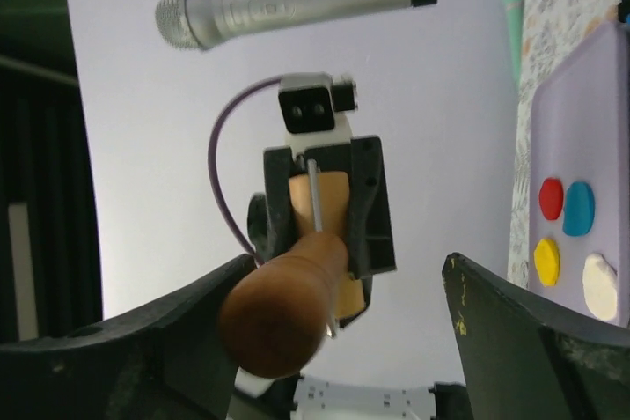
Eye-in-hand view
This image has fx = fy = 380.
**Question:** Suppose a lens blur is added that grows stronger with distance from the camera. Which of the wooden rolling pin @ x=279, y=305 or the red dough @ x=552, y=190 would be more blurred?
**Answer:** The red dough.

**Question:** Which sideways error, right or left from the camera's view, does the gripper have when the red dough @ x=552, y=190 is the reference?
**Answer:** Left.

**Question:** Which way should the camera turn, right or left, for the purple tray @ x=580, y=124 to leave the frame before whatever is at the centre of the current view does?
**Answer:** Left.

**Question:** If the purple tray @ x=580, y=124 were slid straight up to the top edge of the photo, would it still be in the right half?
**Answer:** Yes.

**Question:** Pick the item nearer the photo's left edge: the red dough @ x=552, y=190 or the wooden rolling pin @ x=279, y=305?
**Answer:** The wooden rolling pin.

